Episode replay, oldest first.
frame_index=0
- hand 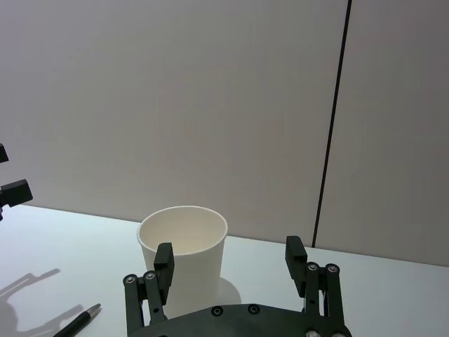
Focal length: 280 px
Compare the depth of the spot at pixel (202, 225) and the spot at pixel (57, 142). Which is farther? The spot at pixel (57, 142)
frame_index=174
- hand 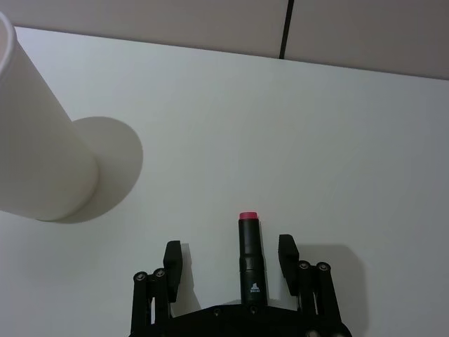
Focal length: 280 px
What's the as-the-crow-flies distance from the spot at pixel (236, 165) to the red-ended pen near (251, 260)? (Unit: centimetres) 7.8 cm
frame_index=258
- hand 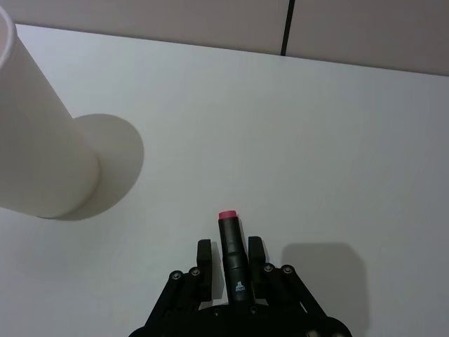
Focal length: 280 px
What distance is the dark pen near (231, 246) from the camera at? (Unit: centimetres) 16.6 cm
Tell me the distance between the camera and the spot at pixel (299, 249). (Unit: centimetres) 19.3 cm
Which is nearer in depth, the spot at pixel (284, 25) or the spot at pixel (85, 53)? The spot at pixel (284, 25)
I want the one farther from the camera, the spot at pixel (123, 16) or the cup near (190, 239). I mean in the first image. The spot at pixel (123, 16)
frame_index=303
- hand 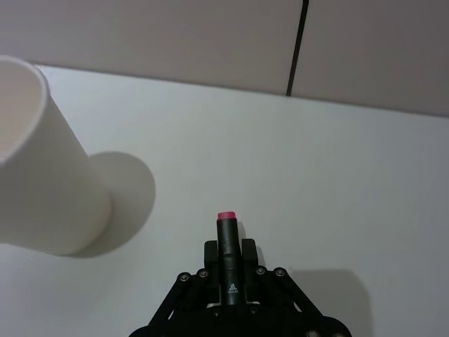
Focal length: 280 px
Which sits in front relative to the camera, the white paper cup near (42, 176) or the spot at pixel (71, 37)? The white paper cup near (42, 176)
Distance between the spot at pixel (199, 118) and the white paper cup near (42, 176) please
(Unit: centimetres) 16.8 cm
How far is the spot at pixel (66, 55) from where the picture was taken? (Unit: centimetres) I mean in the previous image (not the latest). 28.5 cm
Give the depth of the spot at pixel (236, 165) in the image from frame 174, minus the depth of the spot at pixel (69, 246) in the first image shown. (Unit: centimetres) -21.5 cm
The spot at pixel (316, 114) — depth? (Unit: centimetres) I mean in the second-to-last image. 23.2 cm
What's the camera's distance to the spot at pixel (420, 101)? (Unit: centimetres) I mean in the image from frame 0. 32.0 cm
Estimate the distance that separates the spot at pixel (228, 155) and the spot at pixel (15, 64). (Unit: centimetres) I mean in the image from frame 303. 16.9 cm
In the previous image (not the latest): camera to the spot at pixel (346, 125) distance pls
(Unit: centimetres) 22.8 cm
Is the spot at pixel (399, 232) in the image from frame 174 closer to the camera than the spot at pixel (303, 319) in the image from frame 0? No
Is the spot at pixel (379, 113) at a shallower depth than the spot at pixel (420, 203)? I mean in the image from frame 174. No
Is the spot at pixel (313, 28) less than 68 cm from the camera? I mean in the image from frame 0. Yes
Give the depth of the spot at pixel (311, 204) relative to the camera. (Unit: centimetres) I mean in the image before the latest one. 20.5 cm
